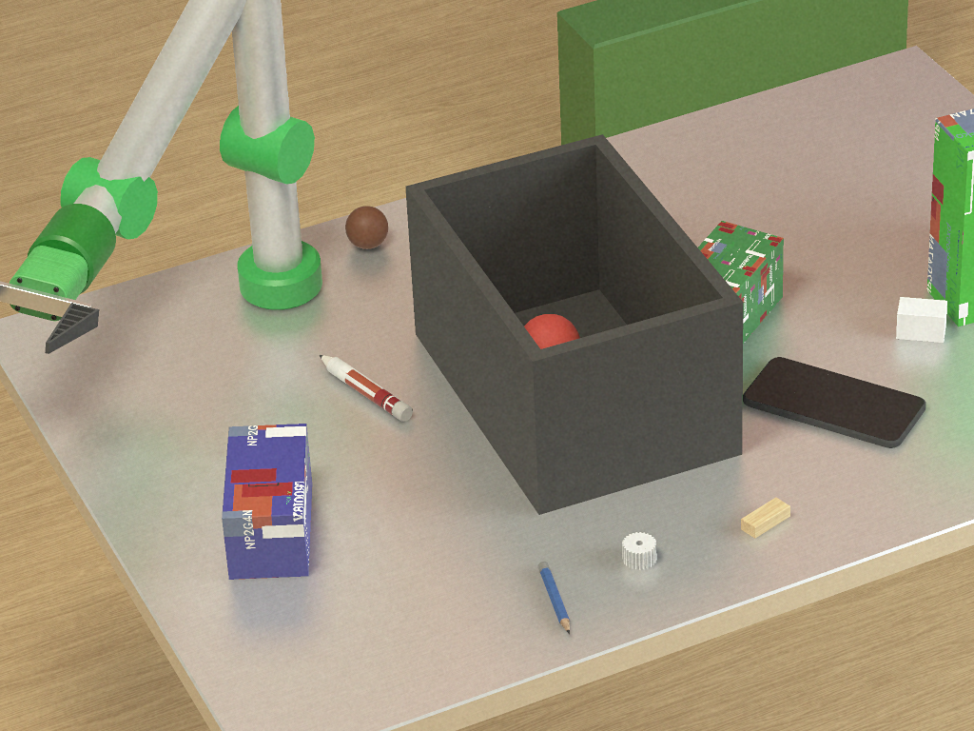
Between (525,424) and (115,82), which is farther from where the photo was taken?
(115,82)

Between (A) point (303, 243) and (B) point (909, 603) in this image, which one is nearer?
(A) point (303, 243)

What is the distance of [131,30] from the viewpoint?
4923mm

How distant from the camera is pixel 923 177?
3.26 meters

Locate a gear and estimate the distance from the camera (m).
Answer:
(639, 550), 2.784 m

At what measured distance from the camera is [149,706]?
3.71 m

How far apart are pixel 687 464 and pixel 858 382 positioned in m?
0.20

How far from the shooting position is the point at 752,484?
2878 mm

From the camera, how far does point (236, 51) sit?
2.98 meters

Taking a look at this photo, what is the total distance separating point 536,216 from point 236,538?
18.66 inches

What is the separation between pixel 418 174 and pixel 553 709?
1.13 m

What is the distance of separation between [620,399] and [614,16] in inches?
63.73

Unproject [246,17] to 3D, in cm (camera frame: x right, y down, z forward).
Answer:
(-22.0, -31.8, 294.6)

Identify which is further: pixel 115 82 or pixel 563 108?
pixel 115 82

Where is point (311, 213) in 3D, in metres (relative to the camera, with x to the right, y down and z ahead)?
(-0.245, -0.212, 4.504)

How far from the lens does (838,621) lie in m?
3.77

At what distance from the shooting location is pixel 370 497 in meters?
2.89

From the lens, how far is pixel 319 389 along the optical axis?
3.02m

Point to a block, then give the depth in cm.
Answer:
(765, 517), 282.2 cm
